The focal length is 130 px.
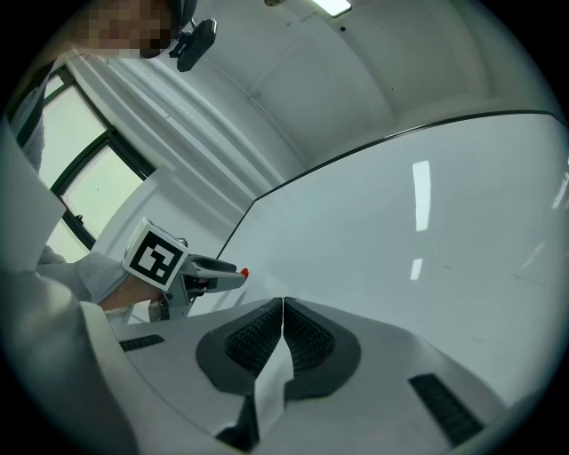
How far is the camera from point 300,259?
0.217m

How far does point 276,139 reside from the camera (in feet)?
5.314

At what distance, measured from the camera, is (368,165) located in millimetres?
246

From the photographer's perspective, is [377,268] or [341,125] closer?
[377,268]

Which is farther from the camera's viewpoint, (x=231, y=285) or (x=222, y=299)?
(x=222, y=299)

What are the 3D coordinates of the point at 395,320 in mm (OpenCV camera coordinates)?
(99, 81, 86)

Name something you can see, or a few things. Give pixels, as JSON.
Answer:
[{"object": "light sleeve", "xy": [84, 276]}, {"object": "whiteboard", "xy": [427, 223]}]

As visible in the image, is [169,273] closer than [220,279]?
Yes

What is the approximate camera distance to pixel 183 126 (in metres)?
0.721

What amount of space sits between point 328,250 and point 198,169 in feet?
4.301

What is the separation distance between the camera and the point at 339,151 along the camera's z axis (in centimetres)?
158.4

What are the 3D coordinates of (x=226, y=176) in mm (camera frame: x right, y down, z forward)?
(-501, -466, 1072)

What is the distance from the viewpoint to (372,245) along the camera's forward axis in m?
0.147

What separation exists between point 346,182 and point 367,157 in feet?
0.314

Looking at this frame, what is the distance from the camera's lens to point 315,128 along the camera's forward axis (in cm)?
159.6

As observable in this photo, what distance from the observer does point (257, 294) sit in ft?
0.749

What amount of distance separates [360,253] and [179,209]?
1.205m

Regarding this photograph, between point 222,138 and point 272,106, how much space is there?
1380mm
